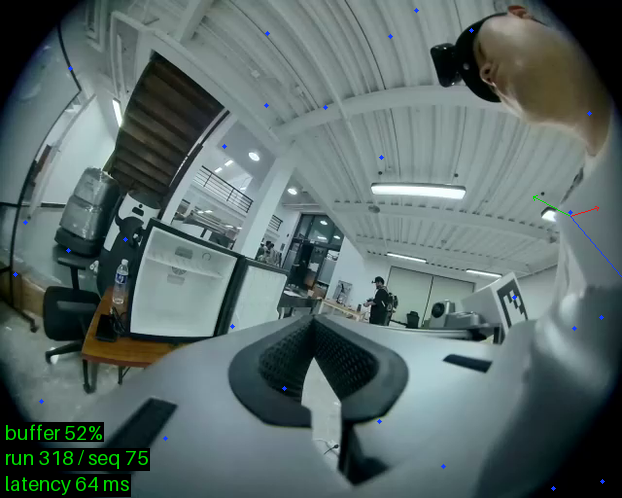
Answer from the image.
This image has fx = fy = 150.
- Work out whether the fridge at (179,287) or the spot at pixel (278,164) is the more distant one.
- The spot at pixel (278,164) is the farther one.
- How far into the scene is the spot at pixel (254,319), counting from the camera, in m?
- That's 0.77 metres.
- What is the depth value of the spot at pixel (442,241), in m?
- Depth: 2.89 metres.
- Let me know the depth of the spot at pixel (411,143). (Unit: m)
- Approximately 1.26 metres.
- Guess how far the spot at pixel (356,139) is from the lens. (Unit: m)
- Close to 1.29 metres.
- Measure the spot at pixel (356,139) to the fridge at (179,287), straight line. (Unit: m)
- 1.89 metres
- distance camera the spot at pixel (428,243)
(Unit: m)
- 3.30 metres from the camera.
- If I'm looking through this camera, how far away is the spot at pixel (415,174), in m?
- Somewhere near 1.64 metres.
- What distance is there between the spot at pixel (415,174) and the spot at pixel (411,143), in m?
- roughly 0.51 metres
